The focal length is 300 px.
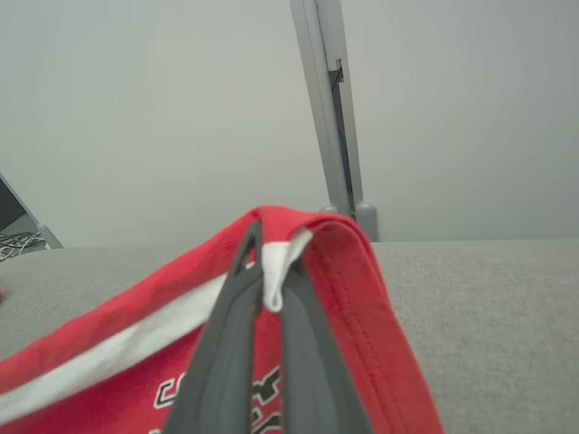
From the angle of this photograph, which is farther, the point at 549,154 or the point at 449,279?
the point at 549,154

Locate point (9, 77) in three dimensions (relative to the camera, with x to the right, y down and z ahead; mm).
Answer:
(-620, -310, 585)

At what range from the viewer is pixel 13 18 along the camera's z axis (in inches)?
19.91

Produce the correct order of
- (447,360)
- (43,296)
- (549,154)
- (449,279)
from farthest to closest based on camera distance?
(549,154) → (43,296) → (449,279) → (447,360)

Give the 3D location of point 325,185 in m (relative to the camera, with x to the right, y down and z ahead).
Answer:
(0.066, -0.060, 0.556)

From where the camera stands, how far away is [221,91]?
0.498 meters

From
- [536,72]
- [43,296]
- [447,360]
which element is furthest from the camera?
[536,72]

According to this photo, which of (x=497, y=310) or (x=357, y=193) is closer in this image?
(x=497, y=310)

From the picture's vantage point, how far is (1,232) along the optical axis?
150.7cm

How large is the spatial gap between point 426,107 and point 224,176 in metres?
0.379

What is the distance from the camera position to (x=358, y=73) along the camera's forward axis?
0.437 meters

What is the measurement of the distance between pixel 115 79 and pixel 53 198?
48.8 cm

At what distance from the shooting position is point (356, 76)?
441 mm

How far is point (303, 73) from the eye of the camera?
453mm

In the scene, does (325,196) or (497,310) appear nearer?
(497,310)

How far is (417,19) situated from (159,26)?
1.283 ft

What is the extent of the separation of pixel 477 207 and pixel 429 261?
0.315m

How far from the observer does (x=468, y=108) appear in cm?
42.7

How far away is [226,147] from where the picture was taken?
1.829ft

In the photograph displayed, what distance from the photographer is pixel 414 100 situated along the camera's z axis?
1.438 ft

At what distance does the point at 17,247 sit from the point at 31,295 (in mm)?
1415

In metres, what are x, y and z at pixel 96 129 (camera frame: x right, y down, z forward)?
(-0.425, -0.193, 0.611)

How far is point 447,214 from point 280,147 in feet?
1.045
